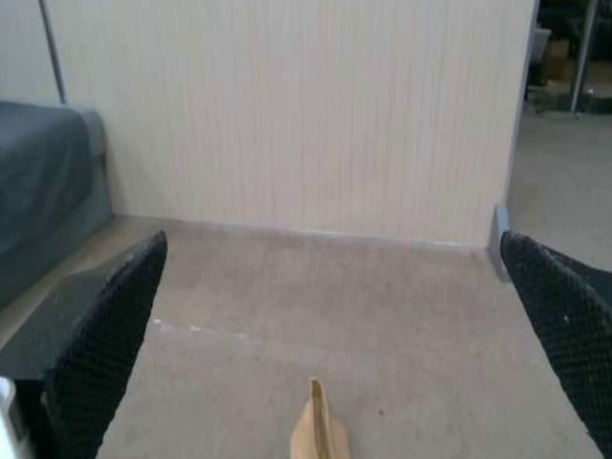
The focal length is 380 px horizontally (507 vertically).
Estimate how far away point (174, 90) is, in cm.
113.7
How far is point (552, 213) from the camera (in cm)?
130.5
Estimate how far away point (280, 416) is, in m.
0.689
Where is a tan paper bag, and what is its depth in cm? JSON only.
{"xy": [321, 457], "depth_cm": 58.8}
